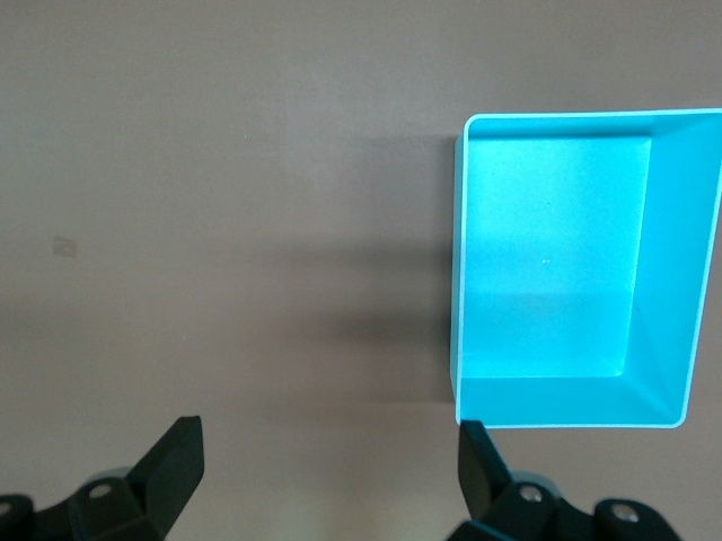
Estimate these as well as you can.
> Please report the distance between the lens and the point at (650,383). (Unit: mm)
about 509 millimetres
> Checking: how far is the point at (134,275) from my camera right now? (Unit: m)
about 0.545 metres
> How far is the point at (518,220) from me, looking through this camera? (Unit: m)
about 0.516 metres
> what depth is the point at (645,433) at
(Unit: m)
about 0.569 metres
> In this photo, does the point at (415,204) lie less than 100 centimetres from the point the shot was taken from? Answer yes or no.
yes
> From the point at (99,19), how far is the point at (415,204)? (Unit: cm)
about 41.2 centimetres
